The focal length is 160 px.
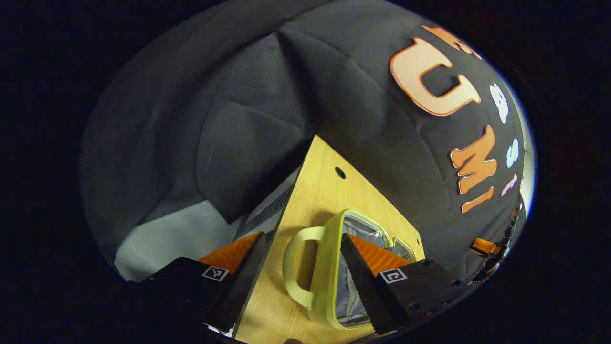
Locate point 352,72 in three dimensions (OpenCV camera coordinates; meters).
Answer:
(0.159, -0.390, 0.383)

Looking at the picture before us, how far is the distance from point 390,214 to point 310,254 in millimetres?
612

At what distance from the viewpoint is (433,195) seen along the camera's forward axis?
0.63m

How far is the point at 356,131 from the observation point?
0.57m

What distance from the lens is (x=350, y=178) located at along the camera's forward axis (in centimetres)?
62.0

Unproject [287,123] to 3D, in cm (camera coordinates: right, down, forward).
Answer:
(-7.1, -24.9, 60.6)

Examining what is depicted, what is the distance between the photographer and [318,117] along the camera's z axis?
0.59 metres

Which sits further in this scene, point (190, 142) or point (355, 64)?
point (190, 142)

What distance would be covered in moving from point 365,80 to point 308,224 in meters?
0.53

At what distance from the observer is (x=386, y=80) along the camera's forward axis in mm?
365

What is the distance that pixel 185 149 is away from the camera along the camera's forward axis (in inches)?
19.75

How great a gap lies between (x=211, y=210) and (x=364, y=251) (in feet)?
3.65

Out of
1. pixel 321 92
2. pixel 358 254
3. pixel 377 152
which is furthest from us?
pixel 377 152

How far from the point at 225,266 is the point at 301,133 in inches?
25.96

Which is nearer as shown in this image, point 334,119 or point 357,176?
point 334,119

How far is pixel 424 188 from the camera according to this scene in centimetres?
62.5

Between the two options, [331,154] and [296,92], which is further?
[331,154]

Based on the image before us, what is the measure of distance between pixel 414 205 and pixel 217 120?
1.12 metres

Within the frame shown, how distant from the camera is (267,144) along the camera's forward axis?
0.65m

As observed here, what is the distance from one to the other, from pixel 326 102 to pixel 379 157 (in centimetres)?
35.2

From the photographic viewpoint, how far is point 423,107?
0.37 meters

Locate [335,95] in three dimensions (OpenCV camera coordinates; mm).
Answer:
(113, -327, 475)

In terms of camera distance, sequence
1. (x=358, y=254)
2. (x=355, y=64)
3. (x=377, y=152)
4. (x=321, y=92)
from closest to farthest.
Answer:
(x=358, y=254), (x=355, y=64), (x=321, y=92), (x=377, y=152)
